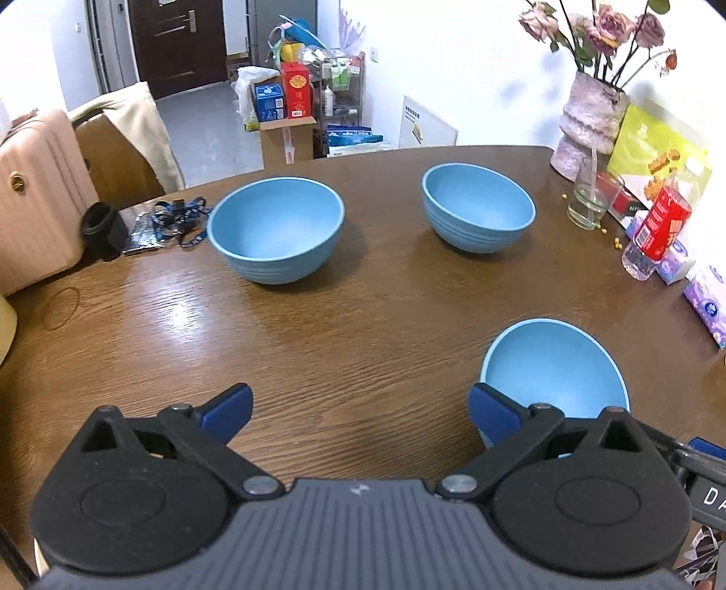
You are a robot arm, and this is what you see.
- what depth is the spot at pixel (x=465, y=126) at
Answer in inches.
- Maybe 40.6 in.
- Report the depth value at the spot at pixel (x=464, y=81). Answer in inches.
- Around 37.0 in.
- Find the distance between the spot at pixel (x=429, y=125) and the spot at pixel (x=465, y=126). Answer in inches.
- They're about 8.9 in apart.
